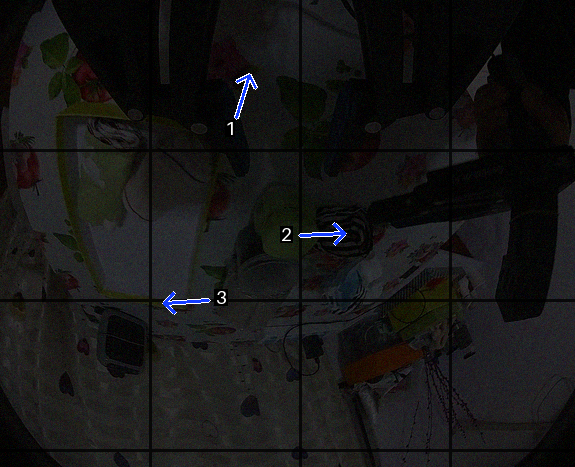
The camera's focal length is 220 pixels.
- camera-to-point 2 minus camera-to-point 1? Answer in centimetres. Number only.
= 11.5
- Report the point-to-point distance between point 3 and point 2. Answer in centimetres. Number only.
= 28.4
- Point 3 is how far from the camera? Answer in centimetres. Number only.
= 28.9
